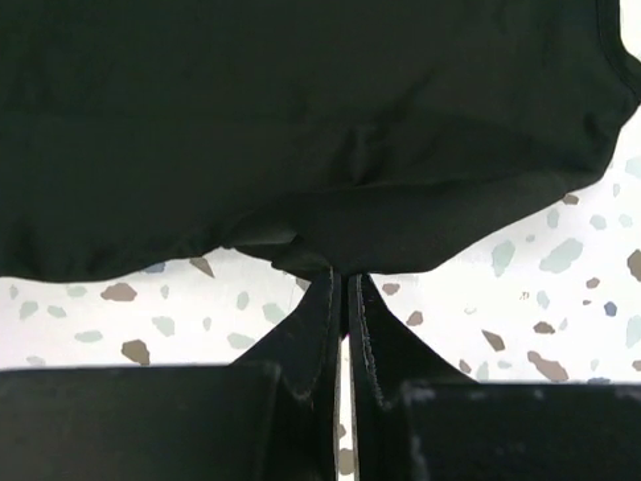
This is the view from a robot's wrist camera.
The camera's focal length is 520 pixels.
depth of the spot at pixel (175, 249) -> 30.2 centimetres
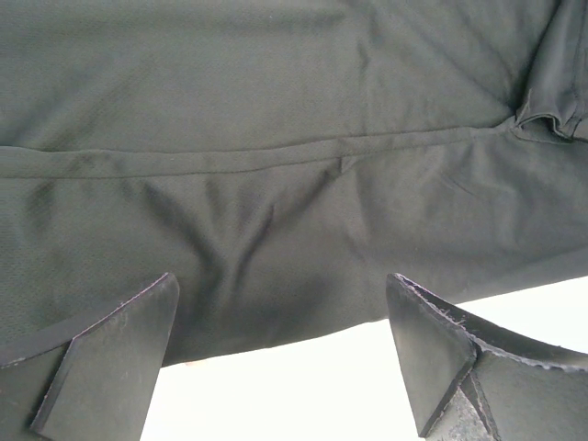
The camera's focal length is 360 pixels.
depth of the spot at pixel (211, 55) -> 18.0 centimetres
